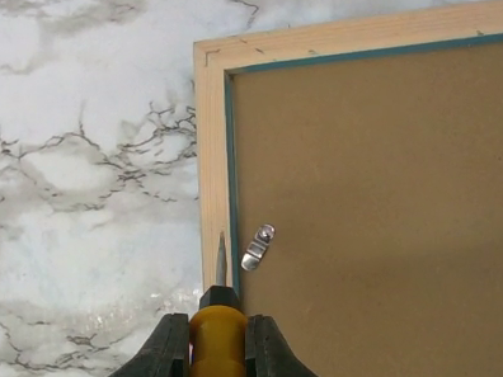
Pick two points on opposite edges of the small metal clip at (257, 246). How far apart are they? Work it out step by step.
True span ≈ 2.3 cm
Endpoints: (246, 269), (268, 225)
Span in the image = √((268 - 246)² + (269 - 225)²) = 49 px
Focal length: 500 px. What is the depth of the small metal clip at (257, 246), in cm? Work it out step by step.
Depth = focal length × true span / span in the image = 500 × 2.3 / 49 = 23.5 cm
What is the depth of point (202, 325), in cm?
13.1
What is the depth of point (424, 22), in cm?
21.1
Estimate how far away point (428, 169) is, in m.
0.223
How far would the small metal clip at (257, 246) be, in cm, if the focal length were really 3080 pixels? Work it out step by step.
Depth = focal length × true span / span in the image = 3080 × 2.3 / 49 = 144.6 cm
